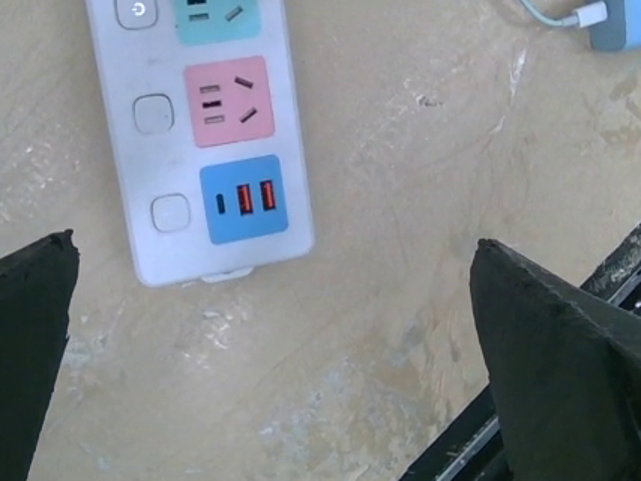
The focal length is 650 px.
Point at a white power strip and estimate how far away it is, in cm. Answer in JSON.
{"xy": [189, 38], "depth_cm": 25.9}
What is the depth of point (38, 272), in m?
0.124
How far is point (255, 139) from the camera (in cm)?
27.2
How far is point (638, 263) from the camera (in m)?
0.380
